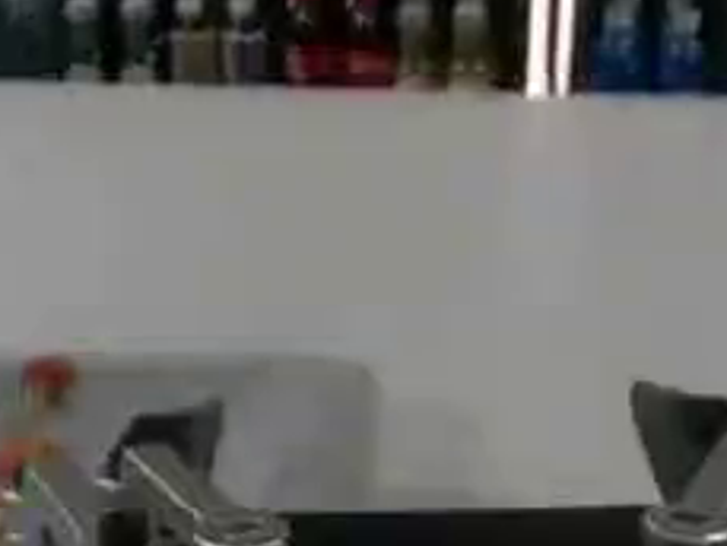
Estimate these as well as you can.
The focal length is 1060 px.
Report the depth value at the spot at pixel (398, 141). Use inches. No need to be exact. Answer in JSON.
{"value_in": 19}
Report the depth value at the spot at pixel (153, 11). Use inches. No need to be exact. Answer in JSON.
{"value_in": 53}
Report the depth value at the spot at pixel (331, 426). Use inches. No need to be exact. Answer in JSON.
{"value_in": 13}
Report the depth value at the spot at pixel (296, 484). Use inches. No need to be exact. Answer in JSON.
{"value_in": 12}
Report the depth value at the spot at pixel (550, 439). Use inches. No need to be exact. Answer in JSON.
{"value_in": 13}
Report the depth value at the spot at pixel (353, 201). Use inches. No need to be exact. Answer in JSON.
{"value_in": 18}
